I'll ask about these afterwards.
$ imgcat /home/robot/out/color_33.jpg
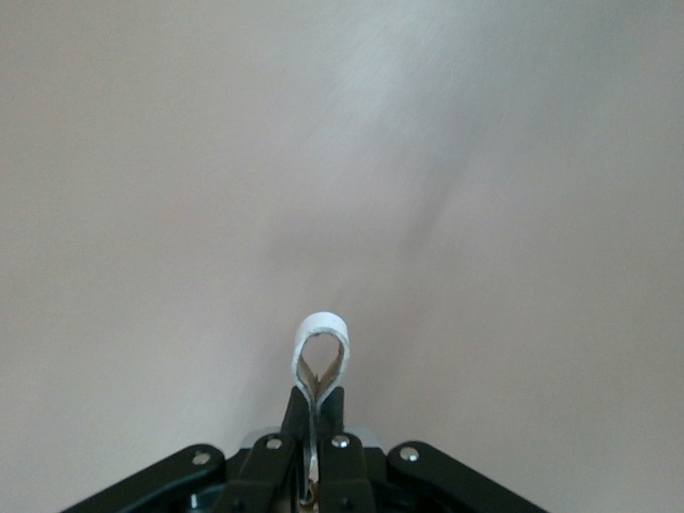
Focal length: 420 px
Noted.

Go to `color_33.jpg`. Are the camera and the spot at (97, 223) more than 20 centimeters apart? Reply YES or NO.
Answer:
YES
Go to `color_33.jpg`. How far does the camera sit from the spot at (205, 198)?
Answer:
roughly 27.8 centimeters
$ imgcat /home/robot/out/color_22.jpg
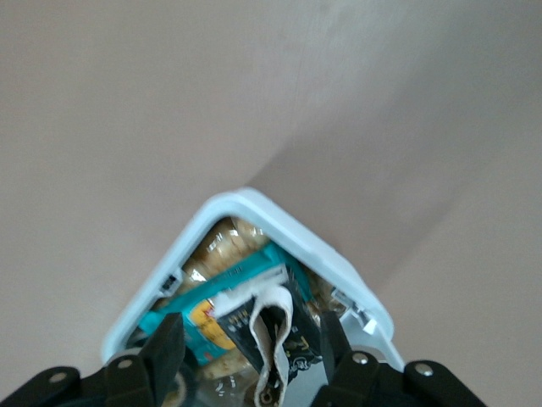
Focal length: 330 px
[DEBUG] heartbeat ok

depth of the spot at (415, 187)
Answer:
roughly 31.3 centimeters
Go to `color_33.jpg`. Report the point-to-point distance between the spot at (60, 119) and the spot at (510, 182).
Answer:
roughly 30.2 centimeters
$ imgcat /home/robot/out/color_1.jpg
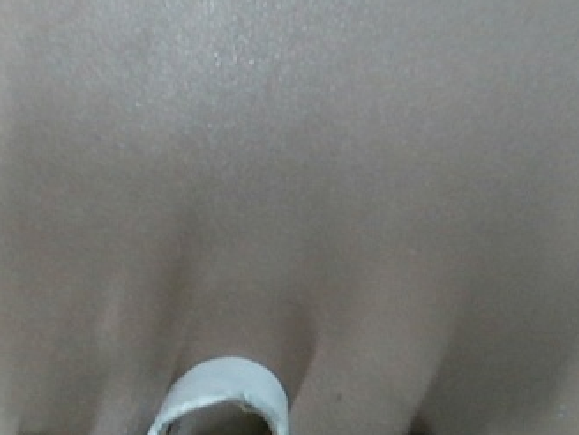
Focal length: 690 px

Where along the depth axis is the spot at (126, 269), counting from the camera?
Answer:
roughly 14.1 centimeters
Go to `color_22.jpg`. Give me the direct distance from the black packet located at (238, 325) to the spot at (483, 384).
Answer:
roughly 29.9 centimeters
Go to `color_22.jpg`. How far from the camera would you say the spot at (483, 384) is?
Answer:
roughly 33.7 centimeters
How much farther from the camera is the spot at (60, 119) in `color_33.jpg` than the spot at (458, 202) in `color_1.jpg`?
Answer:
13.2 centimeters
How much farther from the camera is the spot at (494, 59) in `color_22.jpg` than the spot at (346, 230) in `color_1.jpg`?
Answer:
15.3 centimeters
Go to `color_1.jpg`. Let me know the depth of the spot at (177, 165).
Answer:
roughly 13.9 centimeters
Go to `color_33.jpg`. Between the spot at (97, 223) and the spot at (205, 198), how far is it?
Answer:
roughly 7.9 centimeters
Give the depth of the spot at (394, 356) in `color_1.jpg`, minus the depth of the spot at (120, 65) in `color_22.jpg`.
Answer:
-16.5 centimeters
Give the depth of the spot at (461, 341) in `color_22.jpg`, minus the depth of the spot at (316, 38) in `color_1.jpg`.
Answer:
19.6 centimeters
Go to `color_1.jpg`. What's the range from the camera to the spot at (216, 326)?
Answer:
roughly 14.3 centimeters
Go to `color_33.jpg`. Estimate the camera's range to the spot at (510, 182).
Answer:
roughly 27.3 centimeters
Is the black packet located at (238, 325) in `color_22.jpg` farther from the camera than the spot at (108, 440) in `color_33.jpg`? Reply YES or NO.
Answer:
NO
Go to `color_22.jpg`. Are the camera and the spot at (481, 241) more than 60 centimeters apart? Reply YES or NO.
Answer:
NO
